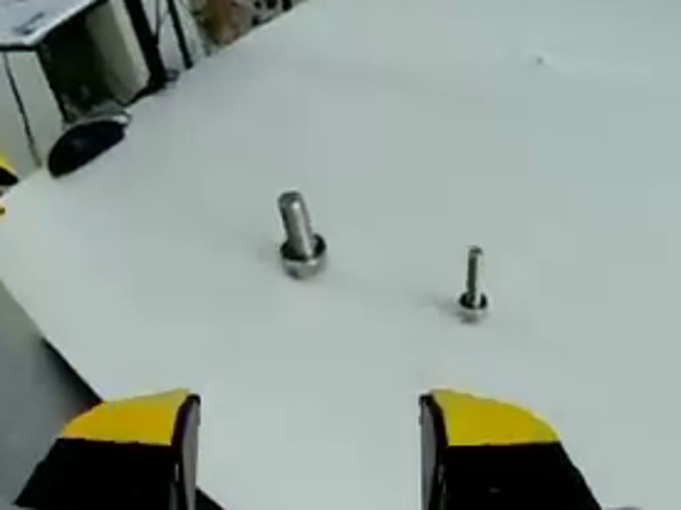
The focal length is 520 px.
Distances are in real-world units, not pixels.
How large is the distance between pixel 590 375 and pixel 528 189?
190 millimetres

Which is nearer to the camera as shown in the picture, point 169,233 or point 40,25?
point 169,233

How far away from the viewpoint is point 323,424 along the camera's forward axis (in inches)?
12.37

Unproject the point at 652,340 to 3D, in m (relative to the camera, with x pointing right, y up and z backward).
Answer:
(0.212, -0.066, -0.309)

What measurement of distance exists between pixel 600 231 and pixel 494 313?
122mm

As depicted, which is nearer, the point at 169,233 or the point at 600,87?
the point at 169,233

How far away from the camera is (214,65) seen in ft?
2.481

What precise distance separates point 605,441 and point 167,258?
37.2cm

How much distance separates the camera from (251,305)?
39.4 cm

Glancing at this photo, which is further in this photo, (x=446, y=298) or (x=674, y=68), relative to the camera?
(x=674, y=68)

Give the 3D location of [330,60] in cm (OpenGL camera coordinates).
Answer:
(-1.1, 26.9, -69.5)

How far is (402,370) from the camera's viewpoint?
335mm

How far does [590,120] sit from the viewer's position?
496mm

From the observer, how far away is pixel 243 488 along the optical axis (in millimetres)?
288

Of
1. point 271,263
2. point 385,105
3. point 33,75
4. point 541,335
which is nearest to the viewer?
point 541,335

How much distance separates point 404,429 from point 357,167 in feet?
0.898

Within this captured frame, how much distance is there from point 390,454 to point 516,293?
14.6 cm

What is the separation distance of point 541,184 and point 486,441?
39.3 cm

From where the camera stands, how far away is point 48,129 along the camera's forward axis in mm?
1961

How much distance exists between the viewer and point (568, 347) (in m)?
0.323

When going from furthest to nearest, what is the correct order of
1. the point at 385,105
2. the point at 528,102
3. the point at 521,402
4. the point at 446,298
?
the point at 385,105 > the point at 528,102 > the point at 446,298 > the point at 521,402

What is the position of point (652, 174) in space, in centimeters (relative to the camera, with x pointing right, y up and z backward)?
(29.1, 6.2, -42.2)

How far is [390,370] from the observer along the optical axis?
1.102 ft
